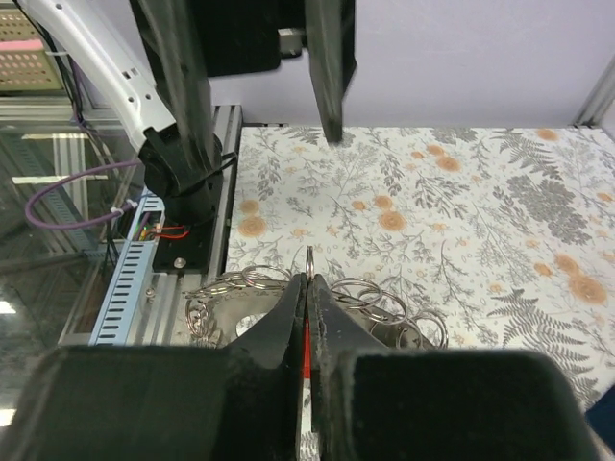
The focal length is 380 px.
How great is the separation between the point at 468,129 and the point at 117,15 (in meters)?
0.650

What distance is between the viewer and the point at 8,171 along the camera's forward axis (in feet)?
2.220

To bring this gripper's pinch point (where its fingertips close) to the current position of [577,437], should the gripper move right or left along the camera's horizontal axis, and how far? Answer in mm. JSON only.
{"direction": "right", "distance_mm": 22}

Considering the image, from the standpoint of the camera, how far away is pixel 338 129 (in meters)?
0.129

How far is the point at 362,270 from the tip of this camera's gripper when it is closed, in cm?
34.7

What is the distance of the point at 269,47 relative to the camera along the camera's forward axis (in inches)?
6.95

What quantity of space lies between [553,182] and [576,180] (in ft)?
0.144

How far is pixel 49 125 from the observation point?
0.706 meters

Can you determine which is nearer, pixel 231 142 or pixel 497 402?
pixel 497 402

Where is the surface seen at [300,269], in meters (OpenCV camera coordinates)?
(-0.014, 0.045, 0.486)

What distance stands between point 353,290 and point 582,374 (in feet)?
0.870

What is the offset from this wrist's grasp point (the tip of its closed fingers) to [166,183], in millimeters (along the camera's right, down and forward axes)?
(-165, -77, 282)

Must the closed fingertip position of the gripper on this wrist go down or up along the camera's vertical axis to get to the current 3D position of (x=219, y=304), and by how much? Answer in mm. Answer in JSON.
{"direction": "down", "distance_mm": 60}

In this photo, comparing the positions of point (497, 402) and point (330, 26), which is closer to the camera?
point (497, 402)

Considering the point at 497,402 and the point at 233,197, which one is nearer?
the point at 497,402

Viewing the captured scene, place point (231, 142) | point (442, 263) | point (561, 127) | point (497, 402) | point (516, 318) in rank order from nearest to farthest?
point (497, 402), point (516, 318), point (442, 263), point (231, 142), point (561, 127)

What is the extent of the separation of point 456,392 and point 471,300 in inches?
18.70

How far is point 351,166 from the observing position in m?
0.628

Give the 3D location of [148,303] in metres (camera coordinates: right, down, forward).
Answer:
(-0.193, 0.081, 0.446)

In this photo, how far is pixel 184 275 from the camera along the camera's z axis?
18.71 inches

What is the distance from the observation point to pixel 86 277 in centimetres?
52.4

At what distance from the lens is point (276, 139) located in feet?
2.201

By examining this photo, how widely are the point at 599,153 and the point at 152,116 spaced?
2.461ft

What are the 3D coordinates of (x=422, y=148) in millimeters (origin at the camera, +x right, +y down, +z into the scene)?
(199, -154, 669)

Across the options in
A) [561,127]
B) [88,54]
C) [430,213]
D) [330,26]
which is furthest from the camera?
[561,127]

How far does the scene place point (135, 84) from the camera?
1.327 feet

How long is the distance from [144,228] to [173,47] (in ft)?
1.471
